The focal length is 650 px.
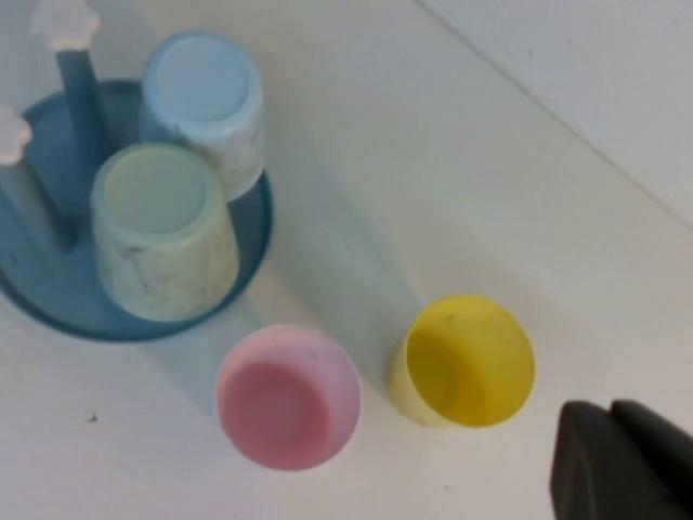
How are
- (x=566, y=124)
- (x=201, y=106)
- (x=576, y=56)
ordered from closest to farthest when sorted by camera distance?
(x=201, y=106) < (x=576, y=56) < (x=566, y=124)

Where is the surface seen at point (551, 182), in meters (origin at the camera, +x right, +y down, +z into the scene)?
(0.169, -0.076, 0.525)

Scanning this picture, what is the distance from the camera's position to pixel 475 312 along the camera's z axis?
0.40m

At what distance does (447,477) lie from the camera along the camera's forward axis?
42.9 centimetres

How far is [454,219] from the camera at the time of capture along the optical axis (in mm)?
496

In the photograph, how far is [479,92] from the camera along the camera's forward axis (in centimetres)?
54.0

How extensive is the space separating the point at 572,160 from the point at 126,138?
0.35 meters

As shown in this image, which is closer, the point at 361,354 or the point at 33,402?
the point at 33,402

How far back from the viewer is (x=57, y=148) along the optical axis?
446mm

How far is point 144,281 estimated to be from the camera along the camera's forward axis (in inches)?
12.61

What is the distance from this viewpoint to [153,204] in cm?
29.7

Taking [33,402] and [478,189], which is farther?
[478,189]

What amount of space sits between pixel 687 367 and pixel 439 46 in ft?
1.05

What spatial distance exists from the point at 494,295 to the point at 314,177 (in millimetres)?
160

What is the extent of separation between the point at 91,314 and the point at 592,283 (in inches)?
14.27

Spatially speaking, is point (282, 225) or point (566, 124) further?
point (566, 124)

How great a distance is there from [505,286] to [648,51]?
189 millimetres

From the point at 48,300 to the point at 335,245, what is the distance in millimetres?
192

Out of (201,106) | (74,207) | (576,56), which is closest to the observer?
(201,106)

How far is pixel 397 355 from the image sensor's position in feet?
1.28

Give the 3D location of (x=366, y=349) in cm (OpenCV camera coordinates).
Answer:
(1.8, 5.0, 44.7)

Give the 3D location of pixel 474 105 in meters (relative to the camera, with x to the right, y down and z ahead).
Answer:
(0.110, -0.141, 0.535)

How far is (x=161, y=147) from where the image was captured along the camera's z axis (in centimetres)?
30.8
